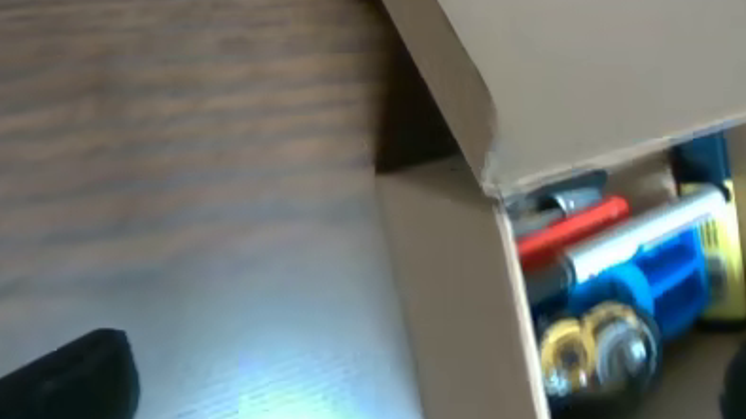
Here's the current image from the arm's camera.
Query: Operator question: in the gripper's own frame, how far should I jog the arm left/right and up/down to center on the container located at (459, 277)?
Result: right by 0.012 meters, down by 0.059 meters
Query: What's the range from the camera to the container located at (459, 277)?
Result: 0.207 meters
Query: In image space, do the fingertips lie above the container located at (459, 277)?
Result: no
